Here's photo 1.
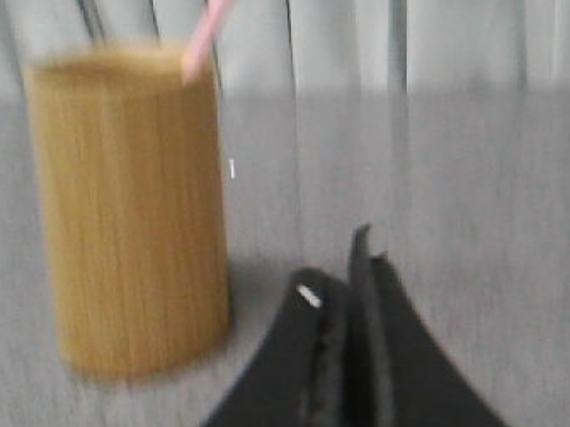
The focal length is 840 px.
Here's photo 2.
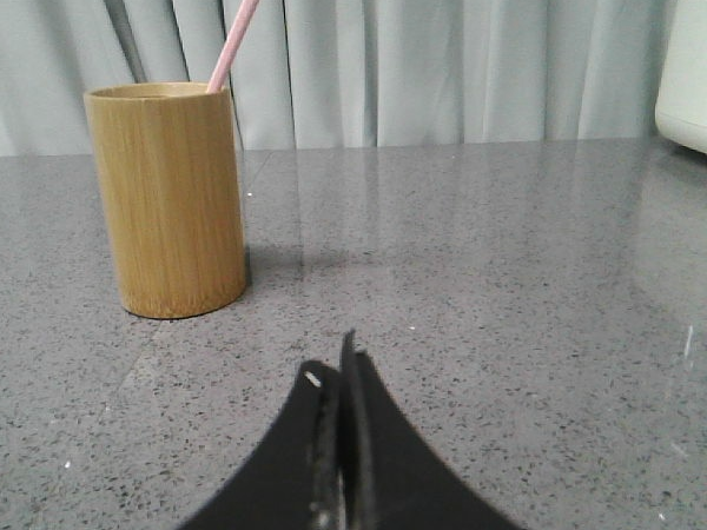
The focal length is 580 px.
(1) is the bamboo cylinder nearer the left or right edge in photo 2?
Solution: left
